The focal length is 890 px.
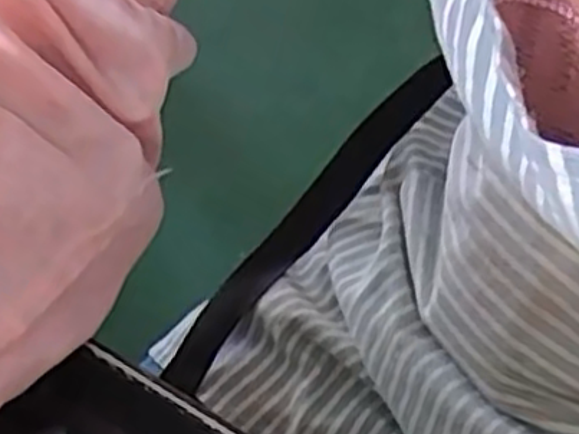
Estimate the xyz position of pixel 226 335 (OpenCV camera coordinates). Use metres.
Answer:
(-0.033, 0.063, 0.467)

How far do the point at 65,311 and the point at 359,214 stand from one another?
0.826ft

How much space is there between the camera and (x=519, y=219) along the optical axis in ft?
1.178

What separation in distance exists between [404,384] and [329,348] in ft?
0.172

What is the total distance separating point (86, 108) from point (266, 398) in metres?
0.214

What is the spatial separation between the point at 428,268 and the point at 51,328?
22.1 centimetres

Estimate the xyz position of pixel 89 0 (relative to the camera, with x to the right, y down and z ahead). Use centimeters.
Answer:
(-6.2, -6.6, 29.0)

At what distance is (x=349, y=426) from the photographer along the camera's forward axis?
44.0 centimetres

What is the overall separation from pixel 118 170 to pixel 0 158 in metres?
0.049

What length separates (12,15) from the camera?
279 millimetres

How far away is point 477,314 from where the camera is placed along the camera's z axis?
1.245 ft

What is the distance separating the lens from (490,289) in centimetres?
37.3

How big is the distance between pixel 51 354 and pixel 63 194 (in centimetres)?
4.6

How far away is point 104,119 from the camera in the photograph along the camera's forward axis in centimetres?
29.2

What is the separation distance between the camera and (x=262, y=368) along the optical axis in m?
0.463

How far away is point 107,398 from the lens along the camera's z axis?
0.277m

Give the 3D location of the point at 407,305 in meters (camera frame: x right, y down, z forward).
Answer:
(0.057, 0.043, 0.423)

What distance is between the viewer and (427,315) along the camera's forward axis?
412mm
